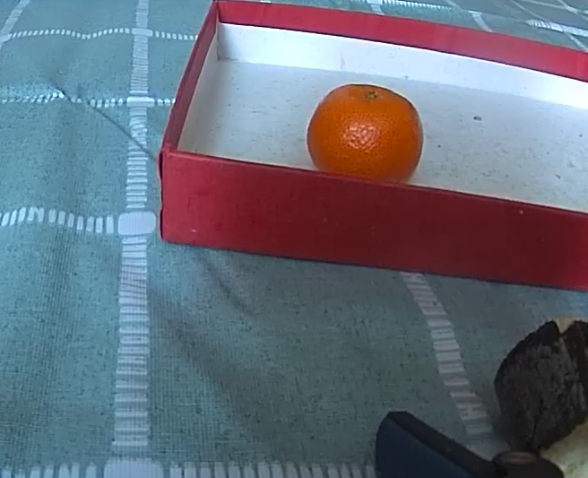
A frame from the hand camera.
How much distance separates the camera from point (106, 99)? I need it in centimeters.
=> That's 30.8cm.
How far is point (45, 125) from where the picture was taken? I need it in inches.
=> Looks like 10.9in.
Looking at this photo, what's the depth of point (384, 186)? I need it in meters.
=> It's roughly 0.201m from the lens.
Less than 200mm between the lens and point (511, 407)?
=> yes
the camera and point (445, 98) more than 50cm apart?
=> no
